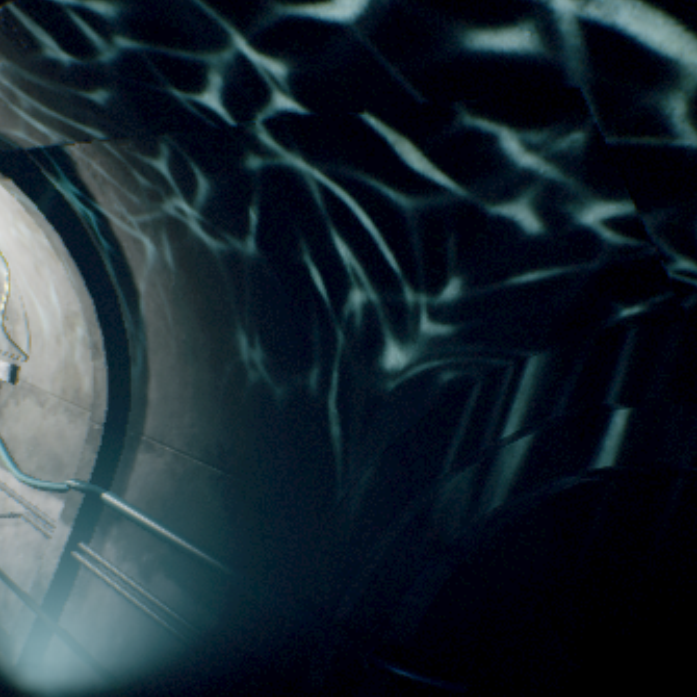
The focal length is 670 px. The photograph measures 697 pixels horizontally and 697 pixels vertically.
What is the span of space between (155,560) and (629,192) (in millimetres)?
4350

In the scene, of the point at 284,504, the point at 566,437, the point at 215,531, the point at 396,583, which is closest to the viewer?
the point at 566,437

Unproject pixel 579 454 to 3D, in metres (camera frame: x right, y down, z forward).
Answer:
(1.25, 0.58, 3.54)

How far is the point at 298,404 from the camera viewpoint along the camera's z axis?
14.3ft

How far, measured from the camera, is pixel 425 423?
402 centimetres

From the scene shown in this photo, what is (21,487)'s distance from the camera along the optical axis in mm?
6872

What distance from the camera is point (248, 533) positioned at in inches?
181

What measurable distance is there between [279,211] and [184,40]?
1.13 m

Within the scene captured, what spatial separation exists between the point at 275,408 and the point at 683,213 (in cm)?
285

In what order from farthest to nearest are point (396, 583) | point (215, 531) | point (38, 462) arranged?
point (38, 462), point (215, 531), point (396, 583)

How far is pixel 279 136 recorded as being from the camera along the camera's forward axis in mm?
3236

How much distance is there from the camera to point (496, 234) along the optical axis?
2.91 metres

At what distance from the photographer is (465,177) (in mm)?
2751

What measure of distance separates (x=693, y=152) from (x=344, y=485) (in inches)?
106

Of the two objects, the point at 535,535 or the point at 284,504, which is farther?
the point at 284,504

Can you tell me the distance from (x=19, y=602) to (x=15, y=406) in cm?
232

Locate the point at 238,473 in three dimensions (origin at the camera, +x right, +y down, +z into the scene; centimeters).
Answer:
(-81, 93, 482)

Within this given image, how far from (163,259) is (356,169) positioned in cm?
227

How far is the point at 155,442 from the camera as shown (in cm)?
560

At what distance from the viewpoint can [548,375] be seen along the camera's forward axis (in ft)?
12.1

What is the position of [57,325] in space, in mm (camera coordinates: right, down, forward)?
(-2918, -189, 6829)

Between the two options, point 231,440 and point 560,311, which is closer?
point 560,311
